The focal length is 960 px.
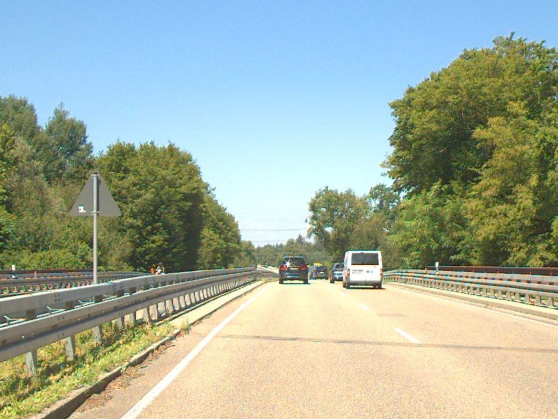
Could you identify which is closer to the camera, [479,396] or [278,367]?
[479,396]

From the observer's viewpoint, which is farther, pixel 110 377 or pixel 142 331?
pixel 142 331

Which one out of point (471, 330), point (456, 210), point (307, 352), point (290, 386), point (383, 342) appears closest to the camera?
point (290, 386)

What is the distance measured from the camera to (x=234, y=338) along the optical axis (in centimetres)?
1629

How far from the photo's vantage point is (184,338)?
1620 centimetres

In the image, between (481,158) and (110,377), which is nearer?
(110,377)

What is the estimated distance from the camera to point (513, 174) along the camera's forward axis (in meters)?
53.3

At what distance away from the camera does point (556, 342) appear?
596 inches

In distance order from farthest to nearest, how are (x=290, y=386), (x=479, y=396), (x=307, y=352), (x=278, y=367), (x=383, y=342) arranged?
(x=383, y=342) > (x=307, y=352) > (x=278, y=367) > (x=290, y=386) > (x=479, y=396)

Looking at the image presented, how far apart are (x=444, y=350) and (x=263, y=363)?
9.49 ft

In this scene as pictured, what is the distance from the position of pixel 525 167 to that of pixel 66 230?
122 feet

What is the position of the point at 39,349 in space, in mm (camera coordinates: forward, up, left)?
(11382, -1570, 2822)

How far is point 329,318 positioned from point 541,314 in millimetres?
5232

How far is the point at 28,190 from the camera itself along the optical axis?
79332 mm

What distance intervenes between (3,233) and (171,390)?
224ft

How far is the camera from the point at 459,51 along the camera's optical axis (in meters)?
69.1

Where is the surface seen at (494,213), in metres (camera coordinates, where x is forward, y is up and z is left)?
(50.21, -0.17, -11.40)

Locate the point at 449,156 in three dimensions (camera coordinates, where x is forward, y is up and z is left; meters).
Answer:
(64.42, 3.39, -11.50)

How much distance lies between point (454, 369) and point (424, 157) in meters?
51.8

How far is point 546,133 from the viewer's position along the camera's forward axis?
48109 millimetres

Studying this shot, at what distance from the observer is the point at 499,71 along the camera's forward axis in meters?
57.8

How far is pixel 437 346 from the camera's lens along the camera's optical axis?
14559 mm

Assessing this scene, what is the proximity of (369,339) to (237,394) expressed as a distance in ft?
20.2
